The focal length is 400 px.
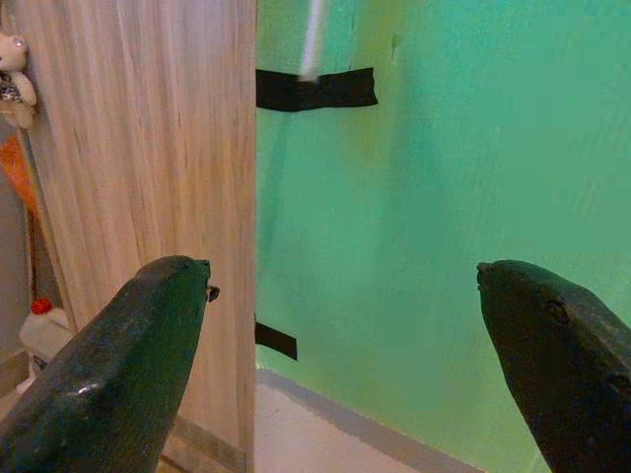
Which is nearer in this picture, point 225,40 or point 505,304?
point 505,304

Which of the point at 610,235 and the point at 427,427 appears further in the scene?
the point at 427,427

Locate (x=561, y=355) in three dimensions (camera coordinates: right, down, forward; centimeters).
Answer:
(4.2, 2.1, 6.8)

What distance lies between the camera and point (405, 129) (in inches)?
6.85

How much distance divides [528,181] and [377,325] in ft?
0.340

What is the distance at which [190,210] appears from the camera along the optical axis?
0.496 metres

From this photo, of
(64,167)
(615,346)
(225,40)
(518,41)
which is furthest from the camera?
(64,167)

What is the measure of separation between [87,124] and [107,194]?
98 mm

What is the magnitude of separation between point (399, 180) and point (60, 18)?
526 millimetres

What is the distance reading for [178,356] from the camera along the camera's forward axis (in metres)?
0.076

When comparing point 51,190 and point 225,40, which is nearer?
point 225,40

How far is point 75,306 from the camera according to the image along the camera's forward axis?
736 millimetres

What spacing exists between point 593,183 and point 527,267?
0.093 m

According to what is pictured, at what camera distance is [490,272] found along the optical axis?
9.1 centimetres

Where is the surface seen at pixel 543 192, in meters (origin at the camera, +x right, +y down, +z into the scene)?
(0.091, -0.016, 0.160)

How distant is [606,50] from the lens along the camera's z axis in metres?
0.138

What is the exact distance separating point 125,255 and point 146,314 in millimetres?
597

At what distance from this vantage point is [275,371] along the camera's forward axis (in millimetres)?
271

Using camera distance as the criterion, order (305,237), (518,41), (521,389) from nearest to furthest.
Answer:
(521,389) < (518,41) < (305,237)

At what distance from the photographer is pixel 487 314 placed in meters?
0.095

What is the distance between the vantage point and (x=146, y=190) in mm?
525

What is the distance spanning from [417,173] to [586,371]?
125 mm

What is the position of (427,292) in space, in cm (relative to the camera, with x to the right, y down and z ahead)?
(5.4, 2.9, 19.5)
